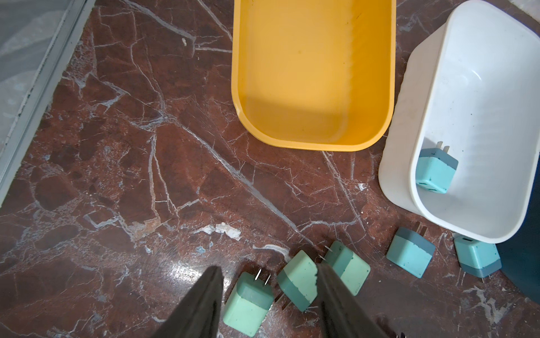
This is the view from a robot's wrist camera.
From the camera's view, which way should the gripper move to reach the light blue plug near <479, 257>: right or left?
right
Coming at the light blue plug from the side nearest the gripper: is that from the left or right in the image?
left
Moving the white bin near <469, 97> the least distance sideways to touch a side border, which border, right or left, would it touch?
right
